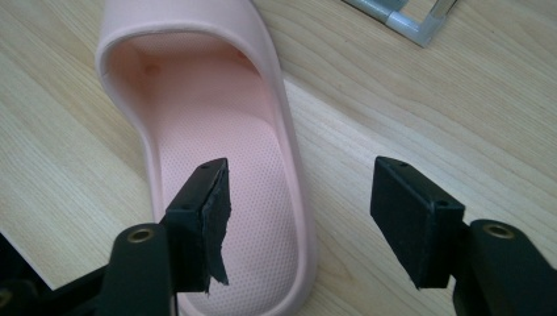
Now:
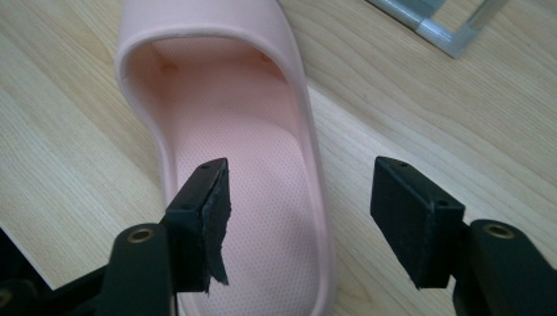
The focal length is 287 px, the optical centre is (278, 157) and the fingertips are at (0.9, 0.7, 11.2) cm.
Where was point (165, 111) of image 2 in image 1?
[148, 108]
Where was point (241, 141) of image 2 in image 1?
[221, 133]
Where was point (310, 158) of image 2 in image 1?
[286, 144]
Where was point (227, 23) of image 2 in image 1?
[198, 18]
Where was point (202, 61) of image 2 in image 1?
[184, 60]
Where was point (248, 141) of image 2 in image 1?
[228, 133]
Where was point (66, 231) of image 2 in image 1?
[58, 227]
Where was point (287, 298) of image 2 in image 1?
[267, 277]
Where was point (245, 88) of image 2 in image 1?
[224, 85]
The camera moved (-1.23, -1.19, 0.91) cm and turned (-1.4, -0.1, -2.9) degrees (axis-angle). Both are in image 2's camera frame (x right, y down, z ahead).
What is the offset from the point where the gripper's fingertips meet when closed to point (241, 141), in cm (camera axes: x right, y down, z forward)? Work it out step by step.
In image 1: (221, 133)
Lens distortion: small
Without the rotation = (221, 133) rotated by (1.4, 0.1, 2.9) degrees = (223, 123)
Shift in x = 223 − 241 = -18 px
Pixels from centre = 223 − 278 = -55 px
Depth = (focal length × move right − pixels from centre × move ahead) / shift = (287 × (-1.23) − (-55) × 0.91) / (-18) = (-353.01 − (-50.05)) / (-18) = -302.96 / (-18) = 16.8 cm
Right of the camera = (x − centre x) × depth / focal length = (241 − 278) × 16.8 / 287 = -2.2 cm
Down from the camera = (y − centre y) × depth / focal length = (141 − 157) × 16.8 / 287 = -0.9 cm
From the fingertips = (right, down, depth) − fingertips = (-2.2, -0.9, 16.8) − (0.9, 0.7, 11.2) = (-3.1, -1.6, 5.6) cm
Between the fingers? no
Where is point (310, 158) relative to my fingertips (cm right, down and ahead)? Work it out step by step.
In image 1: (286, 144)
Lens distortion: small
Without the rotation = (286, 144) rotated by (1.4, 0.1, 2.9) degrees = (287, 137)
Shift in x = 287 − 310 = -23 px
Pixels from centre = 287 − 278 = 9 px
Depth = (focal length × move right − pixels from centre × move ahead) / shift = (287 × (-1.23) − 9 × 0.91) / (-23) = (-353.01 − 8.19) / (-23) = -361.2 / (-23) = 15.7 cm
Right of the camera = (x − centre x) × depth / focal length = (310 − 278) × 15.7 / 287 = 1.8 cm
Down from the camera = (y − centre y) × depth / focal length = (158 − 157) × 15.7 / 287 = 0.1 cm
From the fingertips = (right, down, depth) − fingertips = (1.8, 0.1, 15.7) − (0.9, 0.7, 11.2) = (0.9, -0.6, 4.5) cm
Between the fingers? no
